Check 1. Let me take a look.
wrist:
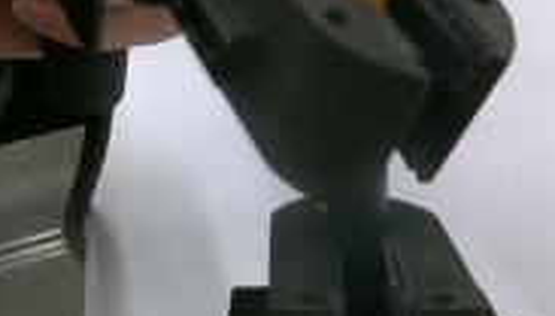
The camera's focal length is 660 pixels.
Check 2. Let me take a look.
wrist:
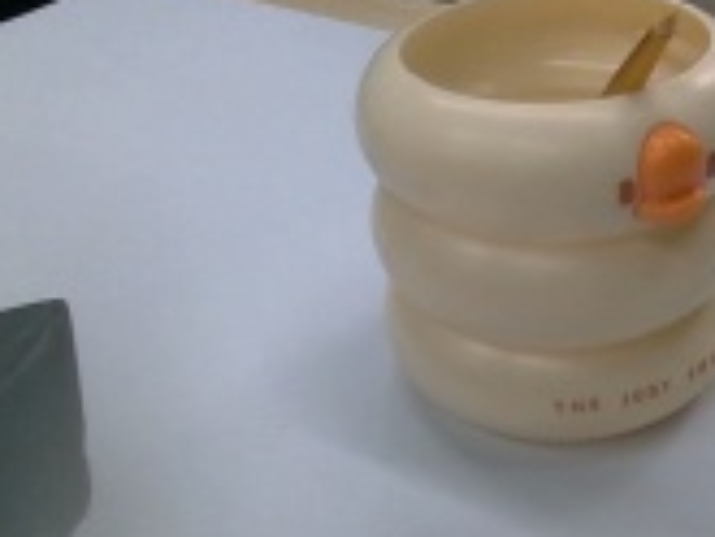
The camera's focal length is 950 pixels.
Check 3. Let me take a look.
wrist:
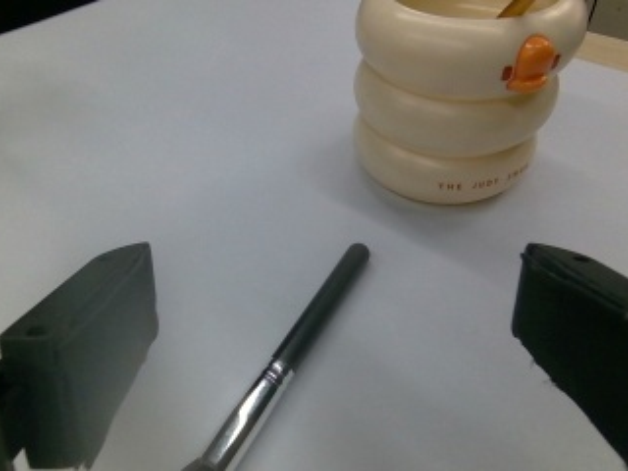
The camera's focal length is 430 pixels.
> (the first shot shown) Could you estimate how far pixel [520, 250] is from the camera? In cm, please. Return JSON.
{"estimate_cm": 26.1}
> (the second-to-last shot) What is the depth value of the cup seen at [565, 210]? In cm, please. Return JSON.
{"estimate_cm": 20.3}
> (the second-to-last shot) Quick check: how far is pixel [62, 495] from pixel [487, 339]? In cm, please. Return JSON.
{"estimate_cm": 16.5}
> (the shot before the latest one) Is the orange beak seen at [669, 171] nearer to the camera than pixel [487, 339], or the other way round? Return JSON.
{"estimate": "orange beak seen at [669, 171]"}
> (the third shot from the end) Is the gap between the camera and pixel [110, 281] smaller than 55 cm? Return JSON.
{"estimate": true}
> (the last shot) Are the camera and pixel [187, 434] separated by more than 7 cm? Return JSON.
{"estimate": true}
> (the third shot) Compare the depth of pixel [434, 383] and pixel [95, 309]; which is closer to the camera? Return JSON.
{"estimate": "pixel [95, 309]"}
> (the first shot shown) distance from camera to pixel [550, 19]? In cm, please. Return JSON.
{"estimate_cm": 41.6}
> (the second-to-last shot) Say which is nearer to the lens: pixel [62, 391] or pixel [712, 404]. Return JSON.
{"estimate": "pixel [62, 391]"}
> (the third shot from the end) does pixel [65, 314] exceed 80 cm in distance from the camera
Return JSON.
{"estimate": true}
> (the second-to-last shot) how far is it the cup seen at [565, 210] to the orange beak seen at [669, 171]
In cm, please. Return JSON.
{"estimate_cm": 2.4}
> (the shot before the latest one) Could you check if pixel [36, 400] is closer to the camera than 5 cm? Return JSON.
{"estimate": false}
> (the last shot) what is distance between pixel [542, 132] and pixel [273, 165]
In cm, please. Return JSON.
{"estimate_cm": 17.6}
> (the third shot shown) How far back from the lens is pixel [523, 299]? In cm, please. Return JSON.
{"estimate_cm": 9.4}
